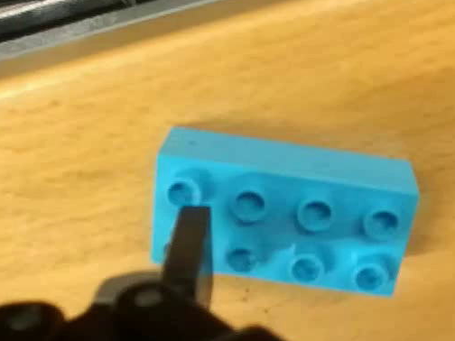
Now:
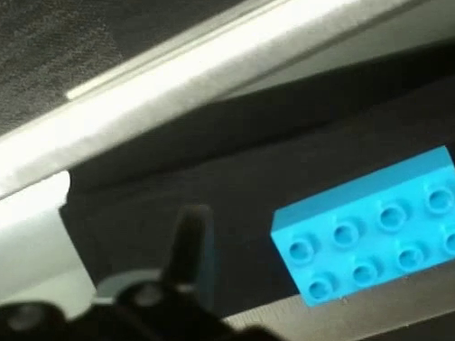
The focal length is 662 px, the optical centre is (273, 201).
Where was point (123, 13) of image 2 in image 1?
out of view
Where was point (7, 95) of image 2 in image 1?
out of view
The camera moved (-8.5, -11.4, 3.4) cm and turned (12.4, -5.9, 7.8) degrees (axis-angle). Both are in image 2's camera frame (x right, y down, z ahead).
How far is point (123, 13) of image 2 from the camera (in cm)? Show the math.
In image 1: out of view, so can't triangulate
Depth ≈ 109.8 cm
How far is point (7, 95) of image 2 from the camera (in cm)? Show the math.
In image 1: out of view, so can't triangulate
Depth ≈ 117.1 cm
